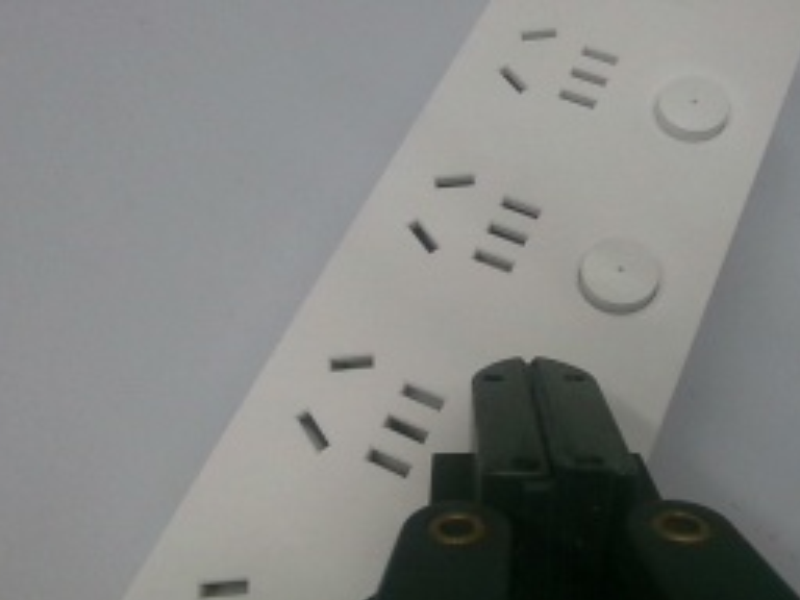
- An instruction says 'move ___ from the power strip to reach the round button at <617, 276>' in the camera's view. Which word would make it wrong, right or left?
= left
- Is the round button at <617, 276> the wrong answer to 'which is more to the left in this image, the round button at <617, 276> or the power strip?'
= yes
